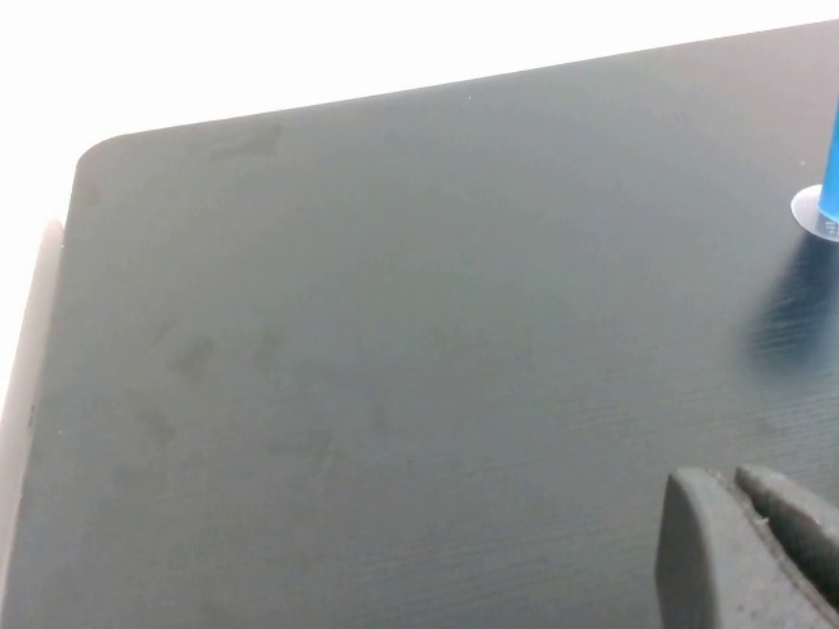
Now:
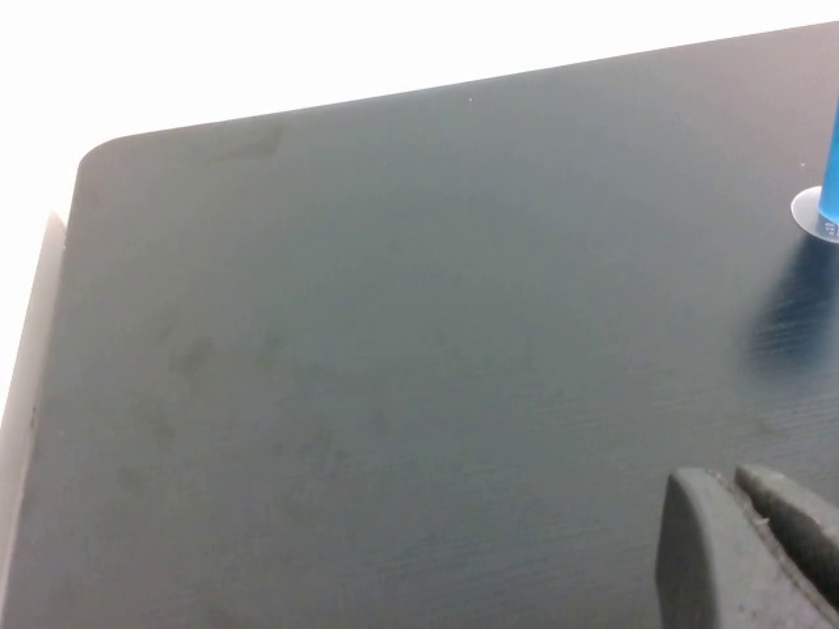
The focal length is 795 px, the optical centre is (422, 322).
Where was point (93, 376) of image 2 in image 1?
[92, 375]
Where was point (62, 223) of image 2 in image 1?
[60, 223]
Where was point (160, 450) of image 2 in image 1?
[159, 448]
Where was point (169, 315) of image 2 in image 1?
[168, 313]
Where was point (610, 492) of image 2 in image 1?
[609, 490]
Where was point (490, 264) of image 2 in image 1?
[490, 262]
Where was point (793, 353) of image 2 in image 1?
[793, 351]
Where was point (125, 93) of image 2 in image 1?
[124, 92]
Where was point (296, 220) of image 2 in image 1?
[296, 219]
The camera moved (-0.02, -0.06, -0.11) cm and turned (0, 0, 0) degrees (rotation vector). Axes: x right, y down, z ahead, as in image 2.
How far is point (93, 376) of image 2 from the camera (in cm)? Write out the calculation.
Same point in image 1: (92, 375)
Lens distortion: small
Without the rotation = (92, 375) rotated by (0, 0, 0) degrees = (92, 375)
Shift in x = 92 − 93 = -1 px, too small to triangulate
Depth ≈ 46.1 cm
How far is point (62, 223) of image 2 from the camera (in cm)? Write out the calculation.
Same point in image 1: (60, 223)
Lens distortion: small
Without the rotation = (60, 223) rotated by (0, 0, 0) degrees = (60, 223)
Shift in x = 60 − 62 = -2 px, too small to triangulate
Depth ≈ 60.9 cm
